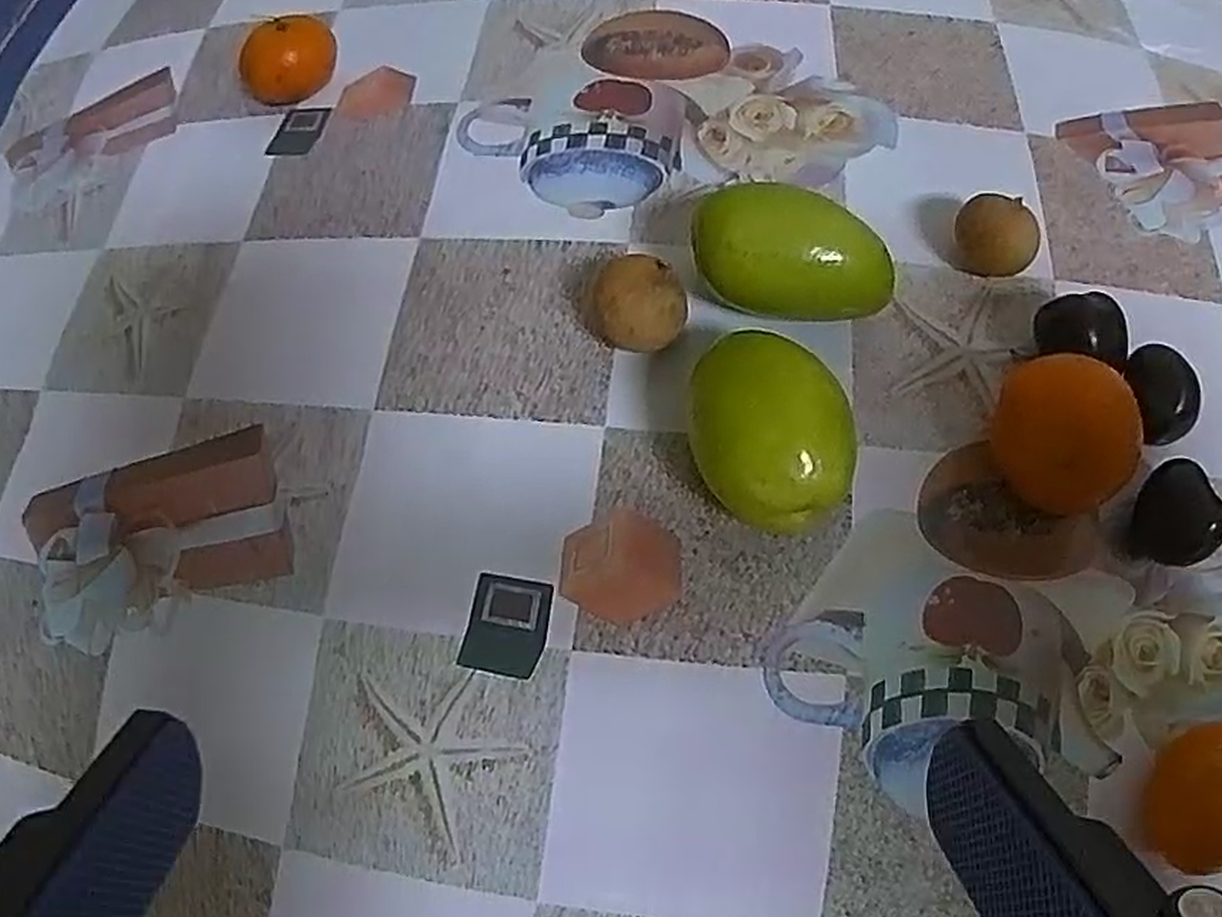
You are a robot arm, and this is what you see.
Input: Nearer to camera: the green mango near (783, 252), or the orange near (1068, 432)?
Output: orange
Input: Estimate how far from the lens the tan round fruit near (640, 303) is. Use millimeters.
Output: 226
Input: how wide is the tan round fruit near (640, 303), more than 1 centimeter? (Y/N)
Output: Y
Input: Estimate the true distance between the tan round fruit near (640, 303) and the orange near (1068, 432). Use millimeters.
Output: 114
